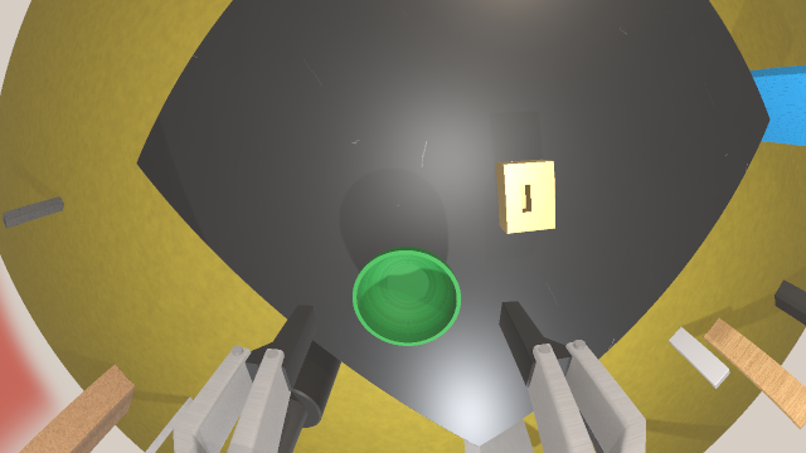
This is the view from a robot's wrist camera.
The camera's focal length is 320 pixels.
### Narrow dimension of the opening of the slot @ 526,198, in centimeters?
1

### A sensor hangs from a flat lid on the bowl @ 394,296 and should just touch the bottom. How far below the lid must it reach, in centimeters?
4

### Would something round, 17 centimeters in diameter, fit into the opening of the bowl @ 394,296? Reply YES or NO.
NO

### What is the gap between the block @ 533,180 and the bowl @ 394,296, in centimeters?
6

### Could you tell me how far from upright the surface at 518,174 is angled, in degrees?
90

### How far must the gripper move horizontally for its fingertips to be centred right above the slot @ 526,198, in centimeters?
11

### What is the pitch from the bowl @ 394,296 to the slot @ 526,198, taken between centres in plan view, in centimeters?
15

